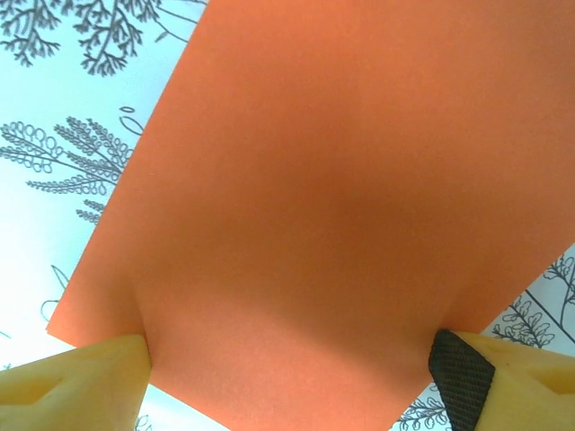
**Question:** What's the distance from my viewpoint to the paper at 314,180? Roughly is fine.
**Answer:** ~8 centimeters

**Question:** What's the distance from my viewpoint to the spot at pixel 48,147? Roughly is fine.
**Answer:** ~8 centimeters

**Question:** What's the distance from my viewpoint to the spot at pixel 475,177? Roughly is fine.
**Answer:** ~8 centimeters

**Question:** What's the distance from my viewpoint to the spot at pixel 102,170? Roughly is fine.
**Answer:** ~8 centimeters

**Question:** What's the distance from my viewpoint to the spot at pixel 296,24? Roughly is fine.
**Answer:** ~7 centimeters

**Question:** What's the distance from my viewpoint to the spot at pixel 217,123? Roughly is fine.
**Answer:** ~7 centimeters

